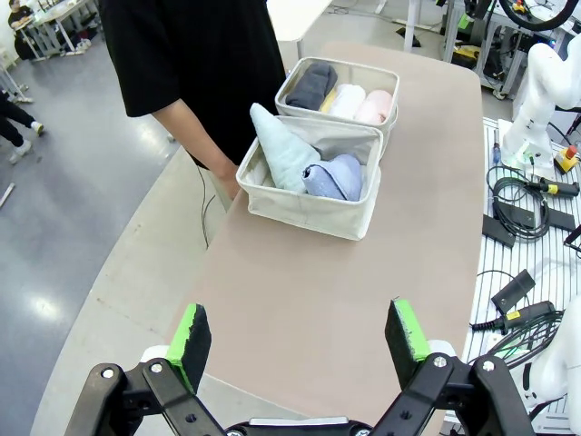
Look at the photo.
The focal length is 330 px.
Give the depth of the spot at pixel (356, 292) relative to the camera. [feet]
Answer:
2.1 feet
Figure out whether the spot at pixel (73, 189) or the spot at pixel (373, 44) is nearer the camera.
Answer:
the spot at pixel (73, 189)
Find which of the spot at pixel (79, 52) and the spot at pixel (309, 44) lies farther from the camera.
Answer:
the spot at pixel (79, 52)
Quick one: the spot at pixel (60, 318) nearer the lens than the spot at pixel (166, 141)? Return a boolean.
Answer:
true
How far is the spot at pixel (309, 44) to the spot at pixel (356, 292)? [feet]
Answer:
8.9 feet
